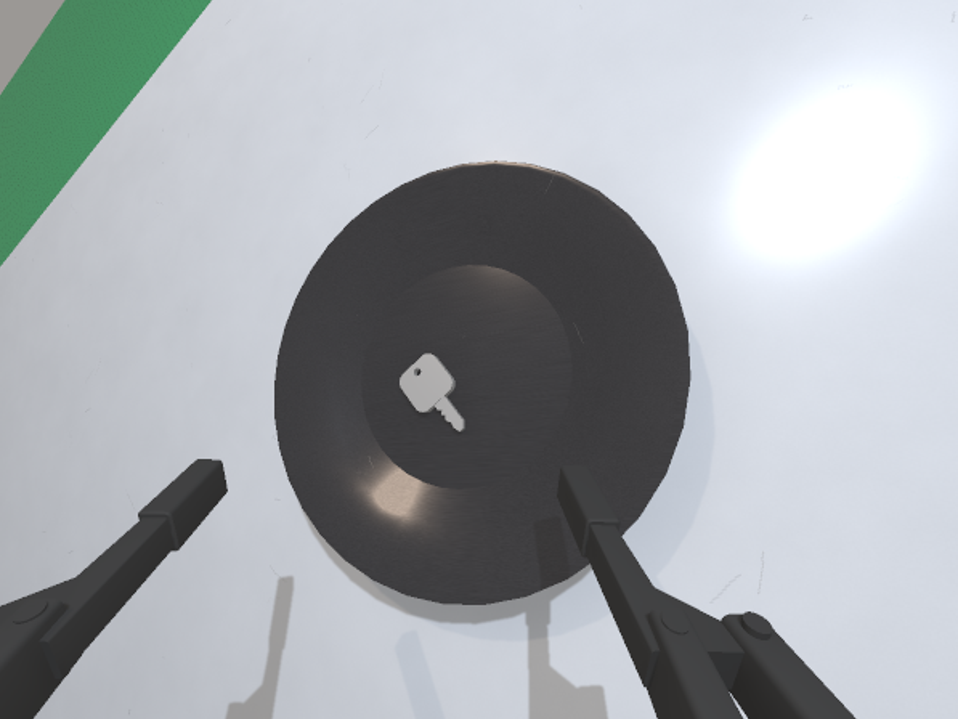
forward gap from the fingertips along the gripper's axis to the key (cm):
7.2
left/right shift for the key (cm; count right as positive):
1.0
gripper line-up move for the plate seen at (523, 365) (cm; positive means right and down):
[5.2, -1.7]
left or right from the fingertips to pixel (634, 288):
right
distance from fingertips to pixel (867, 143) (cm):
20.9
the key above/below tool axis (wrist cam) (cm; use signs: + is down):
-0.2
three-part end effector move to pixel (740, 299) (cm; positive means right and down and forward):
[13.1, -5.0, 4.7]
